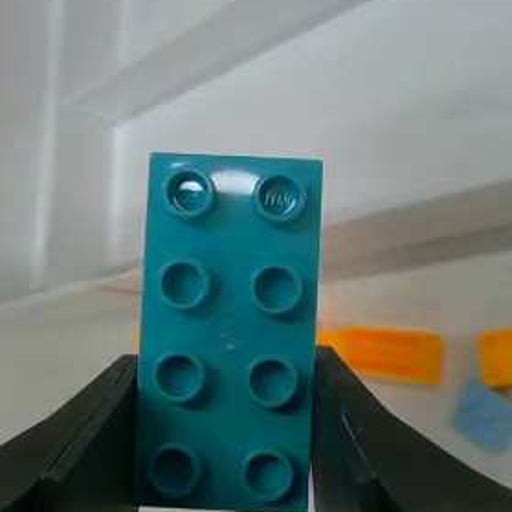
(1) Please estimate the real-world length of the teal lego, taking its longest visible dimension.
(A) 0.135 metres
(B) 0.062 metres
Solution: (B) 0.062 metres
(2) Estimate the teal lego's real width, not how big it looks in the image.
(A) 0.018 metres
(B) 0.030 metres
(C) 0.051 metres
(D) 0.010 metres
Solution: (B) 0.030 metres
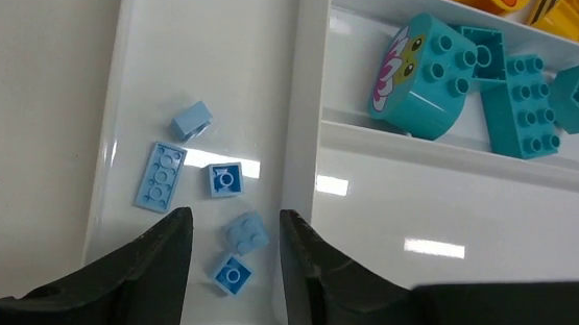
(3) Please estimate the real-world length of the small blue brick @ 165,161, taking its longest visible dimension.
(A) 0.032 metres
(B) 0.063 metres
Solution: (A) 0.032 metres
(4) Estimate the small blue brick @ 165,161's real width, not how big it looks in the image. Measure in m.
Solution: 0.016 metres
